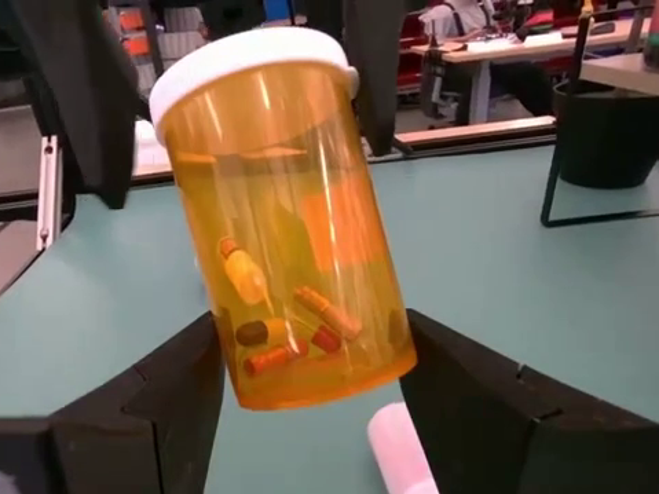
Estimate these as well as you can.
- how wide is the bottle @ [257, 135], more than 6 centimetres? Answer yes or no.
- No
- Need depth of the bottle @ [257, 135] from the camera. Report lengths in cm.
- 8.2 centimetres.
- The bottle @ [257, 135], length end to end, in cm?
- I make the bottle @ [257, 135] about 6.8 centimetres.
